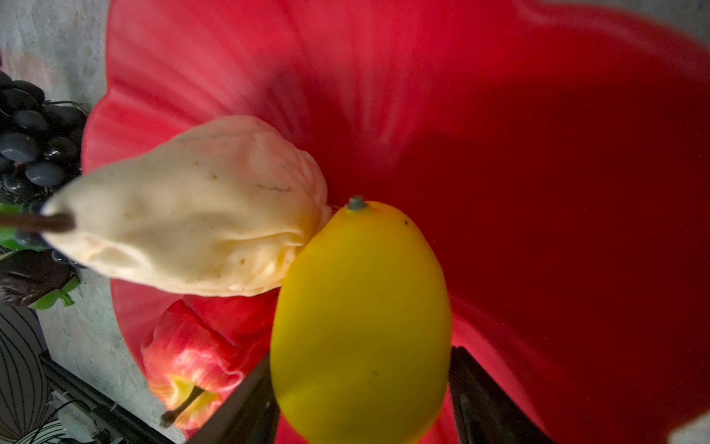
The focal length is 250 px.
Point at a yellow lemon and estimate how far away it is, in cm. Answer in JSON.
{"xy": [361, 339], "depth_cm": 6.5}
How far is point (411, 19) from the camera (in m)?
0.077
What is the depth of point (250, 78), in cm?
11.5
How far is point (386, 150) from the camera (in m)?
0.109
